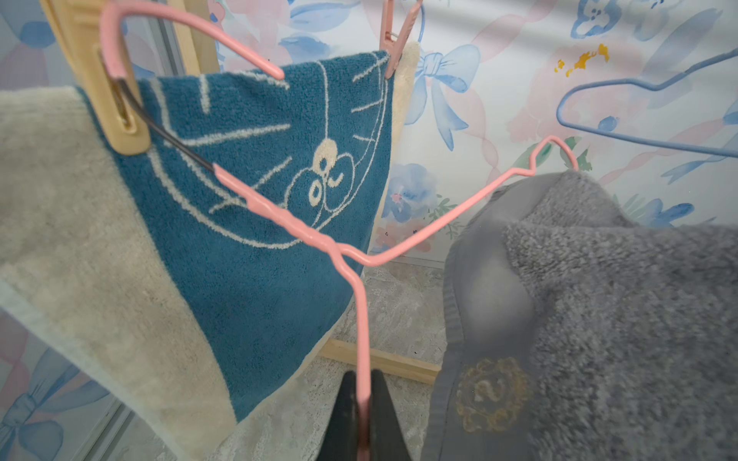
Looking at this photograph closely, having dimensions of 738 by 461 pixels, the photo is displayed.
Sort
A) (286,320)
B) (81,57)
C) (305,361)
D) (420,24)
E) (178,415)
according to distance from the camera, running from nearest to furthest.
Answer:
(81,57) < (178,415) < (286,320) < (305,361) < (420,24)

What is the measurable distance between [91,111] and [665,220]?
2.852 ft

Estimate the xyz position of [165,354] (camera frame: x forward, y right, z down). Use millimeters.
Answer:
(154, -118, 67)

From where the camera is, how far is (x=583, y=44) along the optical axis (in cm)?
38.3

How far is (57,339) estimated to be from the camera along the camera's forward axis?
0.107 metres

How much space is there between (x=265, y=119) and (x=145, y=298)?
0.353 ft

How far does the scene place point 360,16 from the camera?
1.237 ft

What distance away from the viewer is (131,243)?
11.7cm

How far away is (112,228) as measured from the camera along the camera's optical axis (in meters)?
0.108

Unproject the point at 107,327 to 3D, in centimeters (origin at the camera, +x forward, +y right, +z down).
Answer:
(12.1, -12.0, 4.1)

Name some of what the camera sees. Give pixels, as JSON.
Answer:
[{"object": "pink hanger", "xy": [361, 311]}]

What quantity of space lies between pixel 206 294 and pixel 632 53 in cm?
62.0

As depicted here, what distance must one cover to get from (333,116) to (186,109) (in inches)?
4.10

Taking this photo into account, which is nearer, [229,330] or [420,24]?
[229,330]

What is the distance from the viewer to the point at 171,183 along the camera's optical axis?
12.0cm

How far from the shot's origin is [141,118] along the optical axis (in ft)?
0.317

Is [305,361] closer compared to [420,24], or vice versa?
[305,361]

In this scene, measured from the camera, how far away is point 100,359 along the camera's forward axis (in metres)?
0.124
